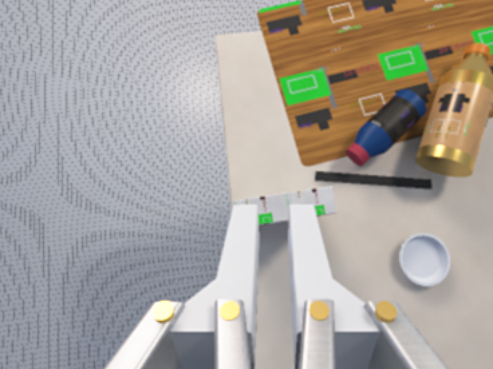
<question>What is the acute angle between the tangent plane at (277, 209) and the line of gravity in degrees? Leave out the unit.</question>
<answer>90</answer>
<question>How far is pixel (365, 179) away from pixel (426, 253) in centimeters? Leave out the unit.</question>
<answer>12.5</answer>
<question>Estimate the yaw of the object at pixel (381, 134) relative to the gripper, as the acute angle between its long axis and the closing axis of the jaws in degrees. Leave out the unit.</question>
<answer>43</answer>
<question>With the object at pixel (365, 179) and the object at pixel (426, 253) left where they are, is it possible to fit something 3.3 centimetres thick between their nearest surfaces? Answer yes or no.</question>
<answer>Yes.</answer>
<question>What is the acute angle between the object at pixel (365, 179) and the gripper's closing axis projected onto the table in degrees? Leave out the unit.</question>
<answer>4</answer>
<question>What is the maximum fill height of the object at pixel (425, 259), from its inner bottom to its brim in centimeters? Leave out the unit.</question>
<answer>1.1</answer>
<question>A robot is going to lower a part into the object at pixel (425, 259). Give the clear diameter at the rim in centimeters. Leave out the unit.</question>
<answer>6.0</answer>
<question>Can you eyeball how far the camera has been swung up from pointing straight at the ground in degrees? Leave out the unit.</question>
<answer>7</answer>
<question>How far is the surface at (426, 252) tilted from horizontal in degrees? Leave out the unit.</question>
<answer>0</answer>
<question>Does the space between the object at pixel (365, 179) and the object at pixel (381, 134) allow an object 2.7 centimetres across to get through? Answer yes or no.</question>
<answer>No.</answer>
